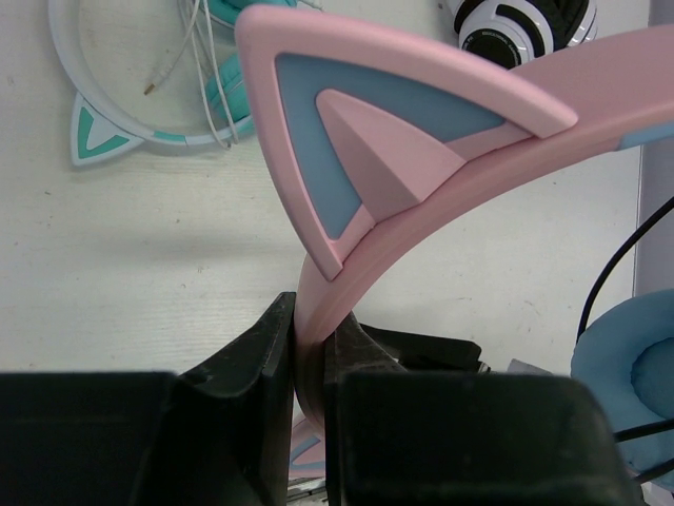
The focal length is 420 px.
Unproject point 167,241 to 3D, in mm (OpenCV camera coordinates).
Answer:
(-135, -13, 346)

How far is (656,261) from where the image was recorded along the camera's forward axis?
659mm

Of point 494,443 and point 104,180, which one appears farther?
point 104,180

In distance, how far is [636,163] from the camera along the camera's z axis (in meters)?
0.62

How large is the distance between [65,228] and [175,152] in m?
0.10

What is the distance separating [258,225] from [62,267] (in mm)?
158

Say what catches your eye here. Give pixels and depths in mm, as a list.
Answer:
- pink cat-ear headband [390,137]: 68 mm

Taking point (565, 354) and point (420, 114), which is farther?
point (565, 354)

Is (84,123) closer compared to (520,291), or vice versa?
(84,123)

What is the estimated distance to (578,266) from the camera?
57.8cm

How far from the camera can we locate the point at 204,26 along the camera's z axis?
1.079 ft

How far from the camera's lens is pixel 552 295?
1.832ft

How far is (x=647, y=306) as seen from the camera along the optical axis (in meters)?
0.17

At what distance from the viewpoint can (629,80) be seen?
0.07m

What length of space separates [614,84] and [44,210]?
354 millimetres

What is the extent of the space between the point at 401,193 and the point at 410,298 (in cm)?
39.5

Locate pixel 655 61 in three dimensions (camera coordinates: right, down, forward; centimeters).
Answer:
(5.4, -3.2, 6.7)

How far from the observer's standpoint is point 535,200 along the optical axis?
52.9cm
